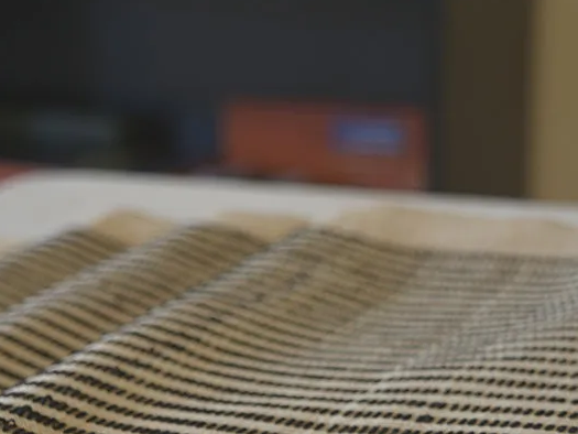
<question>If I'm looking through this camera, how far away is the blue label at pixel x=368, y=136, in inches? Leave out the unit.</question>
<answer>128.5</answer>
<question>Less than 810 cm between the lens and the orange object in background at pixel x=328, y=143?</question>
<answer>Yes.</answer>
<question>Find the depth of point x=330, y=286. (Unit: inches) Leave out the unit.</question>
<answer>79.8</answer>
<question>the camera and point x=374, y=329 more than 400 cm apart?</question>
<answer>No.</answer>
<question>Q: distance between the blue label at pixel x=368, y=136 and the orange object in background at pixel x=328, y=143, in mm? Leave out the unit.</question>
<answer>64</answer>
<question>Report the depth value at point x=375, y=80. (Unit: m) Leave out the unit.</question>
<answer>3.157</answer>
